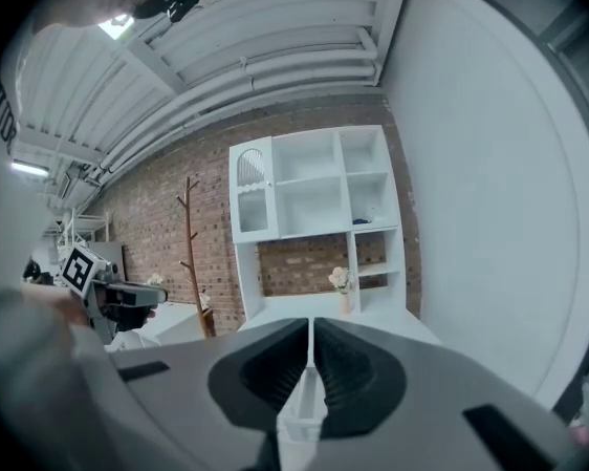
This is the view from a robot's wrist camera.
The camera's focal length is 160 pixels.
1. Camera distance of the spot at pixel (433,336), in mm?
Roughly 455mm.
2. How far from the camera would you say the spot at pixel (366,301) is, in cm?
Somewhere near 93.7cm.
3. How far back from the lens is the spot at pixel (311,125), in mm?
It's roughly 1201mm from the lens.
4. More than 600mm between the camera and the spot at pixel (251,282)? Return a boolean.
True
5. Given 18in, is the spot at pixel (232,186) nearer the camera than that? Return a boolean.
False
